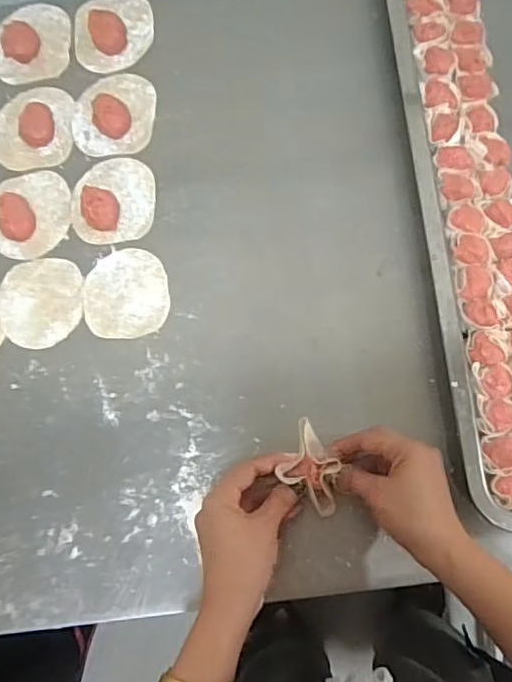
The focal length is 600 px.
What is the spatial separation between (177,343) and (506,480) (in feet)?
0.991

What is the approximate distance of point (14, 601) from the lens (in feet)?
1.649

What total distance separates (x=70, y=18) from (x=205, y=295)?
328 mm

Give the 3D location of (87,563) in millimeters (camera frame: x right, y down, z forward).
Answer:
(-143, 190, 504)

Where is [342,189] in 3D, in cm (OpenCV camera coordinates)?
(8.1, -13.8, 56.7)

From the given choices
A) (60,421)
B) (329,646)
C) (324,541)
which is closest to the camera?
(324,541)

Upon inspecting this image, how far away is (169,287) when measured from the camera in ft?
1.842

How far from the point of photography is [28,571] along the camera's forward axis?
0.509m

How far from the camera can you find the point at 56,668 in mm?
1129

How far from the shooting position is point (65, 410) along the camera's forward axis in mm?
543

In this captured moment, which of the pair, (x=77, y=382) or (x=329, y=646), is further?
(x=329, y=646)

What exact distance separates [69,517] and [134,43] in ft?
1.517

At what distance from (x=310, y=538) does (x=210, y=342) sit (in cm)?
19.3

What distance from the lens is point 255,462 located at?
18.34 inches

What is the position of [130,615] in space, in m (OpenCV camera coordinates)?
(-0.105, 0.230, 0.488)

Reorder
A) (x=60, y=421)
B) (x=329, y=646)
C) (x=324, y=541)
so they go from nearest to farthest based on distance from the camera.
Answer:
1. (x=324, y=541)
2. (x=60, y=421)
3. (x=329, y=646)

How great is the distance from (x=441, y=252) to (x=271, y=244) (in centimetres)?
15.2

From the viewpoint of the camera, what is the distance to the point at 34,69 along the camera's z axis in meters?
0.640

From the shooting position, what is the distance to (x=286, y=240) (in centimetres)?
55.7

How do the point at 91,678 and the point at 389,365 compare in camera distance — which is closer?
the point at 389,365

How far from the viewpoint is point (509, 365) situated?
474 millimetres

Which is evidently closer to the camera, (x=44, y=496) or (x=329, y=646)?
(x=44, y=496)

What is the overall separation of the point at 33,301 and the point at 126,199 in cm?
12.8
